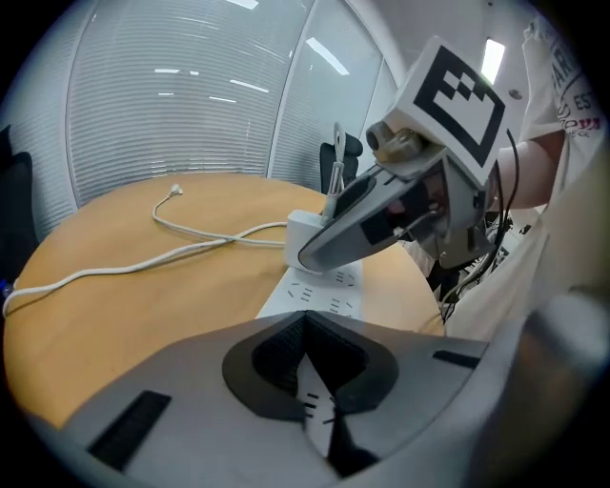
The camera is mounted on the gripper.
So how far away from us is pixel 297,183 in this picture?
roughly 112.2 cm
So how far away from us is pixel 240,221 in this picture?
roughly 25.3 cm
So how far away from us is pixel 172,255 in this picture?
roughly 13.5 cm
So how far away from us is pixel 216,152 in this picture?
roughly 60.5 cm
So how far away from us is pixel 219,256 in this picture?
roughly 16.2 cm
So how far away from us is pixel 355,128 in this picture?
roughly 121.1 cm
